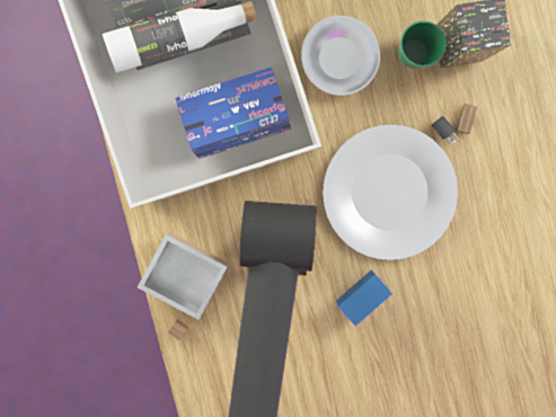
How far does the block located at column 363, row 298 lie from the point of view of this shot? about 1.36 metres
distance camera the bottle located at column 171, row 34 about 1.27 metres
What's the depth to the plate located at column 390, row 192? about 1.41 metres
Out of the cup located at column 422, row 44 and pixel column 40, row 348, which one is the farther away? pixel column 40, row 348
